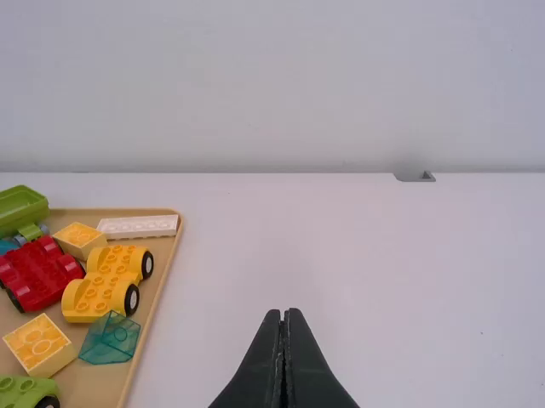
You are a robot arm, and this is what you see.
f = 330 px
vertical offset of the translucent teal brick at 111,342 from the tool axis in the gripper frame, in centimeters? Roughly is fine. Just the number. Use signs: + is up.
-15

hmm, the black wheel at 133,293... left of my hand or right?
left

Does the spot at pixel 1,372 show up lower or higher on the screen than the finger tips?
lower

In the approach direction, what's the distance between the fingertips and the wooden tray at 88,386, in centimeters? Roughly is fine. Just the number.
10

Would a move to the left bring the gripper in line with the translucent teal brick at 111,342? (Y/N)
Y

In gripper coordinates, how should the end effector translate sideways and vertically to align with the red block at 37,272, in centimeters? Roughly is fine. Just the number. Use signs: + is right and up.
-24, -13

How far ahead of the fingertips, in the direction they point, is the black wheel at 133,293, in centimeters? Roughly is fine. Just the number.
18

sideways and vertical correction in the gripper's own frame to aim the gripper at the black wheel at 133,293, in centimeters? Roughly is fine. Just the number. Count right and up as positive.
-14, -14

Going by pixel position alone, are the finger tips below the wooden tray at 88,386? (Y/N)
N

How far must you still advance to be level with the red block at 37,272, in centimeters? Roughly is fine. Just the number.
20

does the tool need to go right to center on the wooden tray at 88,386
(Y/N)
N

